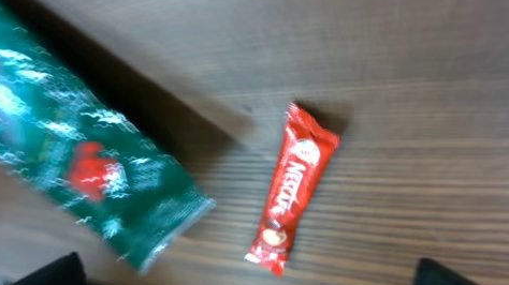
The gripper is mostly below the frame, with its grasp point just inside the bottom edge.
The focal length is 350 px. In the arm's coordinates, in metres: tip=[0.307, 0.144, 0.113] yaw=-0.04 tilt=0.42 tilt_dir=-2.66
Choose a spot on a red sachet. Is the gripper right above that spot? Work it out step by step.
Red sachet: pixel (309, 141)
Going straight down, the gripper lands at: (331, 86)
Offset right in the image: about -0.007 m
Offset up in the image: about -0.032 m
Image right, in the arm's axes = (cos(yaw), sin(yaw)) = (cos(-0.04), sin(-0.04)) = (0.999, -0.040)
Image up, in the arm's axes = (-sin(yaw), cos(yaw)) = (0.040, 0.999)
Move = offset right * image right + offset up * image up = -0.007 * (0.999, -0.040) + (-0.032) * (0.040, 0.999) = (-0.008, -0.032) m
Target = tip + move = (0.307, 0.144) + (-0.008, -0.032) = (0.299, 0.112) m
Distance to move = sqrt((-0.008)^2 + (-0.032)^2) = 0.033 m
Lined up (within 0.02 m)? 0.033 >= 0.02, so no
